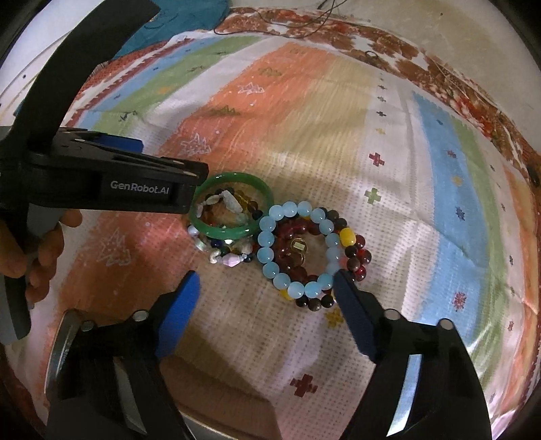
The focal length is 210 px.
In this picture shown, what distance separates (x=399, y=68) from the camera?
36.8cm

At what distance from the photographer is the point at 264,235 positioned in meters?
0.144

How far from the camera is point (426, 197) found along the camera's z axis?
0.186m

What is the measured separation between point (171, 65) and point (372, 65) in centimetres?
47.1

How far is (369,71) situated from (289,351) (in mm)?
508

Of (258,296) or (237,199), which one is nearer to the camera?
(258,296)

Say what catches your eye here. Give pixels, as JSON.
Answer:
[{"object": "metal-edged box", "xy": [62, 338]}, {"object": "green bangle", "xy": [236, 232]}, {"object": "mixed-stone bracelet", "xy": [232, 260]}]

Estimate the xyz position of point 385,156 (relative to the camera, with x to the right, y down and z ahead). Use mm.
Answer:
(134, -75, 206)

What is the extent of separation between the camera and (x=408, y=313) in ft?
0.441

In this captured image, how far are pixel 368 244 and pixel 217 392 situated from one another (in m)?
0.168

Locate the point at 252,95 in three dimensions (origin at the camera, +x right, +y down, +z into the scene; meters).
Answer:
(-0.024, -0.174, 0.249)

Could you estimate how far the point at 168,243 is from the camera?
0.522 feet

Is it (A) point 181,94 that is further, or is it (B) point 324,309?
(A) point 181,94

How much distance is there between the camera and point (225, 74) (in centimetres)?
27.6

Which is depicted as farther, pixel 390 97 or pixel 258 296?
pixel 390 97

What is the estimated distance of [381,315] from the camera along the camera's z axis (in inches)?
2.86

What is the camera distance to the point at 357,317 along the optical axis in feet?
0.268

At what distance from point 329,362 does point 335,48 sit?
2.067 ft
